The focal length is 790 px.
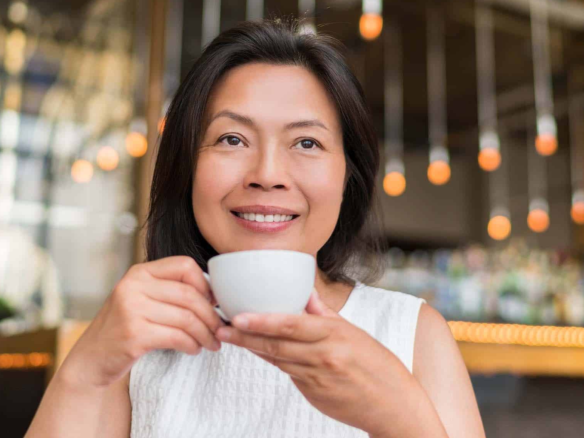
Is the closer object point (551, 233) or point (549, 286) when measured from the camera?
point (549, 286)

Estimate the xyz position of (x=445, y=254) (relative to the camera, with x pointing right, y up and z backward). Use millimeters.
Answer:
(1473, -345, -7570)

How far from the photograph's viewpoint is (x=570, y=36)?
645 cm

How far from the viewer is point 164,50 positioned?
499 centimetres

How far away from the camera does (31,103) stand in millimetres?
4998

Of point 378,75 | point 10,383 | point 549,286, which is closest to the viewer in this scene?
point 10,383

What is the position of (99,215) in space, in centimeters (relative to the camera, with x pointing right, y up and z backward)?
(-122, 2, -507)

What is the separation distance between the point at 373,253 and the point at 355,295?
158 mm

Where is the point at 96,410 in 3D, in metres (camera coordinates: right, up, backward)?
(-0.19, -0.19, -0.79)

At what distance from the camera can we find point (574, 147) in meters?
8.16

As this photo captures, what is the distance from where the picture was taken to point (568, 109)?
7.60 m

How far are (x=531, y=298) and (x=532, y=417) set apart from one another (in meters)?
3.38

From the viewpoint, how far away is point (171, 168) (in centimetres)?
103

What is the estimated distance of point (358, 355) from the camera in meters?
0.64

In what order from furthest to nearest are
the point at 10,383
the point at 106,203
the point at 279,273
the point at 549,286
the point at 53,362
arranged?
the point at 549,286 > the point at 106,203 > the point at 10,383 > the point at 53,362 > the point at 279,273

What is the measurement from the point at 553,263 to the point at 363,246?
5863 mm

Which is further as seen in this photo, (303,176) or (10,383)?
(10,383)

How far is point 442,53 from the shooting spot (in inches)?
263

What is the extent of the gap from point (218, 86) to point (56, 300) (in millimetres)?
4185

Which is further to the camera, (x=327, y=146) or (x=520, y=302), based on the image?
(x=520, y=302)

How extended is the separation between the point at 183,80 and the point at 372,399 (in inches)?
20.6

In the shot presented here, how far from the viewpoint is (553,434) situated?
2.35 m

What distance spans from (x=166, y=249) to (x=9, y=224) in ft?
13.4
